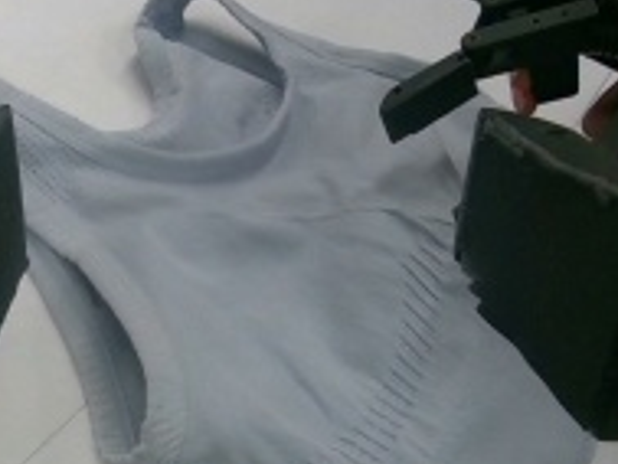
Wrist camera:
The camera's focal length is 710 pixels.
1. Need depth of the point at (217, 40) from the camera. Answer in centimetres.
43.8
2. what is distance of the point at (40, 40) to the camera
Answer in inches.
15.3
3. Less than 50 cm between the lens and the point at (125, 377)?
Yes.
